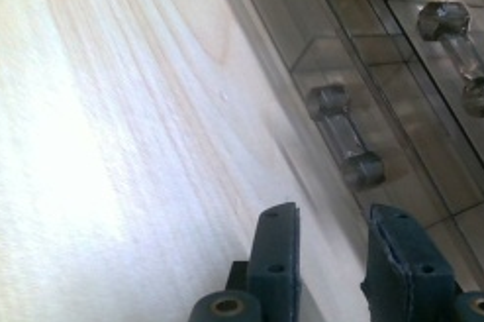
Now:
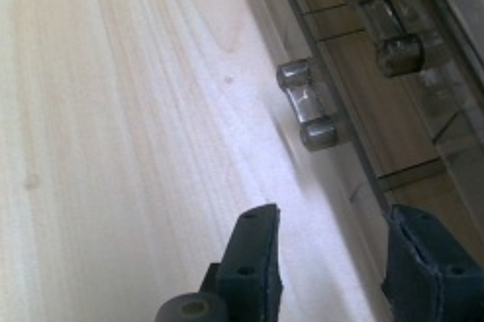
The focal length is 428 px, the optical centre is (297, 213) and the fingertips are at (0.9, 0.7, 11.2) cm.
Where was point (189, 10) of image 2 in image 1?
[165, 7]
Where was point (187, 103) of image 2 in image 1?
[175, 116]
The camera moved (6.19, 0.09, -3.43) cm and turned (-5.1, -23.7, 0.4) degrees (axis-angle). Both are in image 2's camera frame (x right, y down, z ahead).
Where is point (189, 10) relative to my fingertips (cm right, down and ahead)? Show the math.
In image 1: (165, 7)
Lens distortion: small
With the camera's turn undone = (165, 7) rotated by (5.1, 23.7, -0.4) degrees = (343, -33)
Shift in x = 343 - 189 = 154 px
Pixels from centre = 343 - 297 = 46 px
Depth = (focal length · move right - pixels from centre · move ahead) / shift = (428 · 6.19 - 46 · (-3.43)) / 154 = (2649.32 - (-157.78)) / 154 = 2807.1 / 154 = 18.2 cm
Right of the camera = (x - centre x) · depth / focal length = (189 - 297) · 18.2 / 428 = -4.6 cm
Down from the camera = (y - centre y) · depth / focal length = (10 - 213) · 18.2 / 428 = -8.6 cm
Offset = (right, down, depth) - fingertips = (-4.6, -8.6, 18.2) - (0.9, 0.7, 11.2) = (-5.5, -9.3, 7.0) cm
If I closed now, would that point be between the fingertips? no
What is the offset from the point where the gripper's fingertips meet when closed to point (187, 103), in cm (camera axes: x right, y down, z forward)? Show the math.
In image 1: (175, 116)
Lens distortion: small
With the camera's turn undone = (175, 116) rotated by (5.1, 23.7, -0.4) degrees = (354, 78)
Shift in x = 354 - 187 = 167 px
Pixels from centre = 354 - 297 = 57 px
Depth = (focal length · move right - pixels from centre · move ahead) / shift = (428 · 6.19 - 57 · (-3.43)) / 167 = (2649.32 - (-195.51)) / 167 = 2844.83 / 167 = 17.0 cm
Right of the camera = (x - centre x) · depth / focal length = (187 - 297) · 17.0 / 428 = -4.4 cm
Down from the camera = (y - centre y) · depth / focal length = (103 - 213) · 17.0 / 428 = -4.4 cm
Offset = (right, down, depth) - fingertips = (-4.4, -4.4, 17.0) - (0.9, 0.7, 11.2) = (-5.3, -5.1, 5.8) cm
If I closed now, would that point be between the fingertips? no
